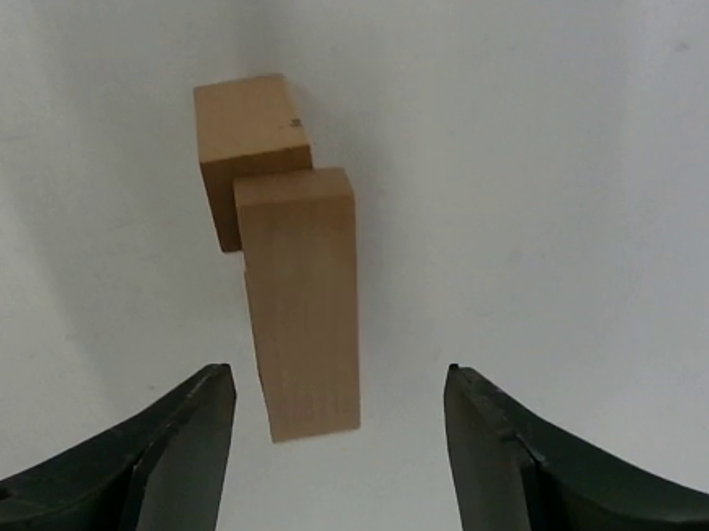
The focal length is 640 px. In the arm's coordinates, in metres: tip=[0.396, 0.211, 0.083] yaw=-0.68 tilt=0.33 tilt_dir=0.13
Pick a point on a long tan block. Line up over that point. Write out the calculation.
Long tan block: pixel (301, 301)
Going straight down, the gripper lands at: (327, 354)
Error right in the image ≈ -0.007 m
Error up in the image ≈ 0.018 m
Image right, in the arm's axes = (cos(yaw), sin(yaw)) = (cos(-0.68), sin(-0.68)) = (0.778, -0.629)
Image up, in the arm's axes = (-sin(yaw), cos(yaw)) = (0.629, 0.778)
Move = error right × image right + error up × image up = -0.007 × (0.778, -0.629) + 0.018 × (0.629, 0.778) = (0.006, 0.018) m
Target = tip + move = (0.396, 0.211) + (0.006, 0.018) = (0.402, 0.229) m
Distance to move = √(0.006² + 0.018²) = 0.019 m
Lined up to begin with (within 0.02 m)? 0.019 < 0.02, so yes
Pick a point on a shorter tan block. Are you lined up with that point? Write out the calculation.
Shorter tan block: pixel (252, 146)
Going straight down, the gripper lands at: (327, 354)
Error right in the image ≈ -0.012 m
Error up in the image ≈ 0.048 m
Image right, in the arm's axes = (cos(yaw), sin(yaw)) = (cos(-0.68), sin(-0.68)) = (0.778, -0.629)
Image up, in the arm's axes = (-sin(yaw), cos(yaw)) = (0.629, 0.778)
Move = error right × image right + error up × image up = -0.012 × (0.778, -0.629) + 0.048 × (0.629, 0.778) = (0.021, 0.045) m
Target = tip + move = (0.396, 0.211) + (0.021, 0.045) = (0.417, 0.256) m
Distance to move = √(0.021² + 0.045²) = 0.050 m
Lined up (within 0.02 m)? 0.050 ≥ 0.02, so no
